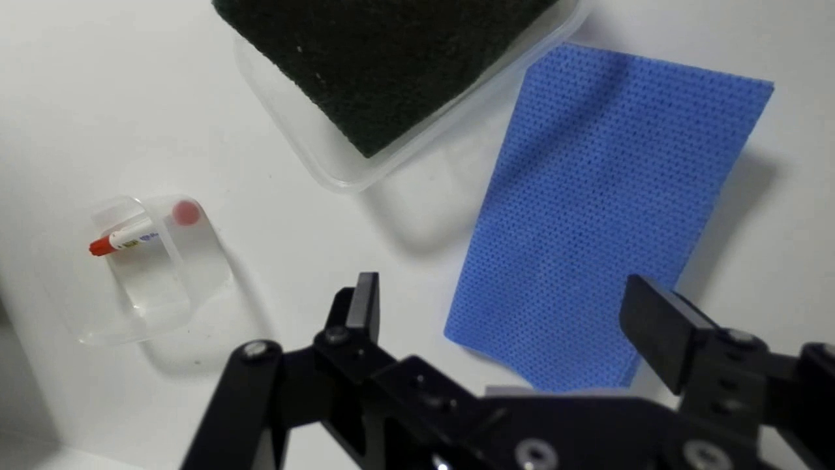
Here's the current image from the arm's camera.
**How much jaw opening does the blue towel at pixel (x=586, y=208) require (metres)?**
0.117m

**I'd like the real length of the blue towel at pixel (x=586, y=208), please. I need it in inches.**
8.1in

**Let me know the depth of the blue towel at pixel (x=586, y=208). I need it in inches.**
10.7in

